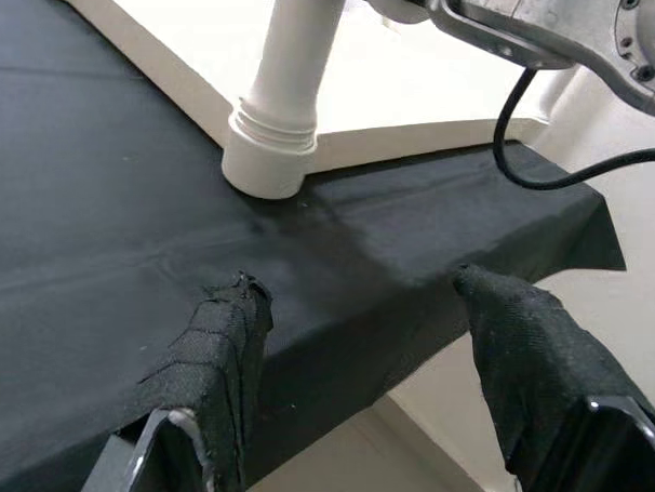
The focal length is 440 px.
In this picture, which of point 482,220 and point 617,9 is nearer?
point 617,9

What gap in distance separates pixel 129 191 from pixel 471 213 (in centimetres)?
25.3

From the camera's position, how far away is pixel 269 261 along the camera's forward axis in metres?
0.22

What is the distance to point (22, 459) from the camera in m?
0.12

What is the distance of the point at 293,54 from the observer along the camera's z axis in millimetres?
234

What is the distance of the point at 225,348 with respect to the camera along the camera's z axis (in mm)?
72

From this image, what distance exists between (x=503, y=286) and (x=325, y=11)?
7.37 inches

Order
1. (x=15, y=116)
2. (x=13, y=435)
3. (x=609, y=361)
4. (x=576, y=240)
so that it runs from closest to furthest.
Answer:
(x=609, y=361) < (x=13, y=435) < (x=15, y=116) < (x=576, y=240)

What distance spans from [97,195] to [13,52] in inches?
6.28

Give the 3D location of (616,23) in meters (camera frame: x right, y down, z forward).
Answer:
(0.105, -0.081, 0.158)

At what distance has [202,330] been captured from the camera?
0.08m

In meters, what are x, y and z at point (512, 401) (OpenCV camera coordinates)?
(0.032, 0.027, 0.075)

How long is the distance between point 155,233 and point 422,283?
0.15 meters

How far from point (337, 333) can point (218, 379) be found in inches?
5.59

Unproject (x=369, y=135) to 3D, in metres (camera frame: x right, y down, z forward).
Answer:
(0.031, -0.084, 0.336)

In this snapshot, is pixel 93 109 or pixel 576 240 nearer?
pixel 93 109

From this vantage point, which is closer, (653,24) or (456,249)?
(653,24)

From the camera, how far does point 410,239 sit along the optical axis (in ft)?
0.94

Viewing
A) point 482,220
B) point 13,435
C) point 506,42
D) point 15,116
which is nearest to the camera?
point 13,435

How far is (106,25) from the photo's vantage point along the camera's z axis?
35.5 centimetres

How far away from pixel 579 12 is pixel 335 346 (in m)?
0.17

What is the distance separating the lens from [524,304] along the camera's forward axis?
7.9cm

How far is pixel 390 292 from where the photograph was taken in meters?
0.23
